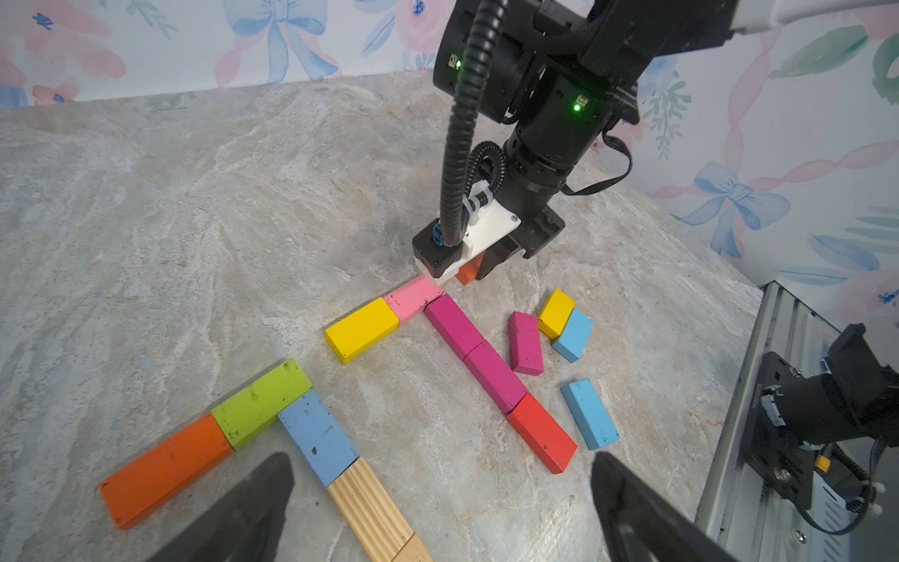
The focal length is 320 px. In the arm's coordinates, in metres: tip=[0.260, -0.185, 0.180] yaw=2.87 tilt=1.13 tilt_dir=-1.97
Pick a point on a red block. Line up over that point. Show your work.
Red block: pixel (548, 439)
Where the gripper would land: (383, 505)
Gap right in the image ~ 0.139 m
Gap up in the image ~ 0.047 m
Image right, in the arm's axes = (cos(yaw), sin(yaw)) = (cos(2.87), sin(2.87)) = (-0.963, 0.268)
Image up, in the arm's axes = (-sin(yaw), cos(yaw)) = (-0.268, -0.963)
Move = gap right * image right + gap up * image up = 0.139 * (-0.963, 0.268) + 0.047 * (-0.268, -0.963) = (-0.146, -0.008) m
New position = tip + move = (0.260, -0.185) + (-0.146, -0.008) = (0.114, -0.193) m
Length of the move = sqrt((-0.146)**2 + (-0.008)**2) = 0.146 m
Lined up before moving (within 0.02 m)? 0.146 >= 0.02, so no
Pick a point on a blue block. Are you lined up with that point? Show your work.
Blue block: pixel (329, 451)
Where the gripper would land: (383, 505)
Gap right in the image ~ -0.043 m
Gap up in the image ~ 0.030 m
Image right, in the arm's axes = (cos(yaw), sin(yaw)) = (cos(2.87), sin(2.87)) = (-0.963, 0.268)
Image up, in the arm's axes = (-sin(yaw), cos(yaw)) = (-0.268, -0.963)
Move = gap right * image right + gap up * image up = -0.043 * (-0.963, 0.268) + 0.030 * (-0.268, -0.963) = (0.033, -0.040) m
New position = tip + move = (0.260, -0.185) + (0.033, -0.040) = (0.293, -0.225) m
Length of the move = sqrt(0.033**2 + (-0.040)**2) = 0.052 m
Lined up (within 0.02 m)? 0.052 >= 0.02, so no
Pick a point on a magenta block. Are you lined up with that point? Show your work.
Magenta block: pixel (522, 322)
Where the gripper would land: (383, 505)
Gap right in the image ~ 0.132 m
Gap up in the image ~ 0.156 m
Image right, in the arm's axes = (cos(yaw), sin(yaw)) = (cos(2.87), sin(2.87)) = (-0.963, 0.268)
Image up, in the arm's axes = (-sin(yaw), cos(yaw)) = (-0.268, -0.963)
Move = gap right * image right + gap up * image up = 0.132 * (-0.963, 0.268) + 0.156 * (-0.268, -0.963) = (-0.169, -0.115) m
New position = tip + move = (0.260, -0.185) + (-0.169, -0.115) = (0.091, -0.300) m
Length of the move = sqrt((-0.169)**2 + (-0.115)**2) = 0.204 m
Lined up (within 0.02 m)? 0.204 >= 0.02, so no
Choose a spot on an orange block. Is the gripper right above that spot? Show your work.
Orange block: pixel (151, 481)
Where the gripper would land: (383, 505)
Gap right in the image ~ -0.143 m
Gap up in the image ~ 0.009 m
Image right, in the arm's axes = (cos(yaw), sin(yaw)) = (cos(2.87), sin(2.87)) = (-0.963, 0.268)
Image up, in the arm's axes = (-sin(yaw), cos(yaw)) = (-0.268, -0.963)
Move = gap right * image right + gap up * image up = -0.143 * (-0.963, 0.268) + 0.009 * (-0.268, -0.963) = (0.135, -0.047) m
New position = tip + move = (0.260, -0.185) + (0.135, -0.047) = (0.395, -0.232) m
Length of the move = sqrt(0.135**2 + (-0.047)**2) = 0.143 m
Lined up (within 0.02 m)? 0.143 >= 0.02, so no
